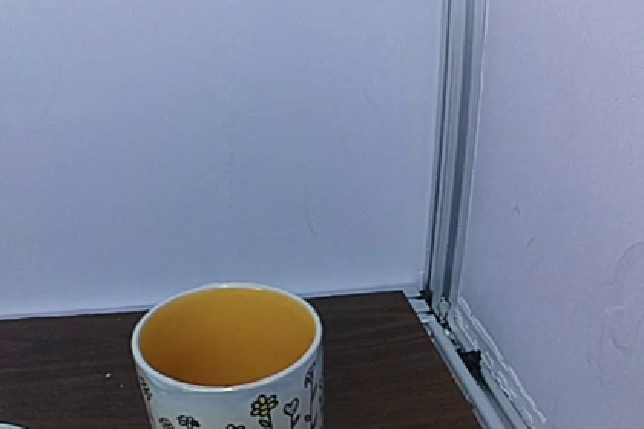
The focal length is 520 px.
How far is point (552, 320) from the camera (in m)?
0.37
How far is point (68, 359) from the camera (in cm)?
39.5
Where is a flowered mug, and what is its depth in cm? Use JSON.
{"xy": [229, 354], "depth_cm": 27.6}
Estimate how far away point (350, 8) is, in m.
0.41
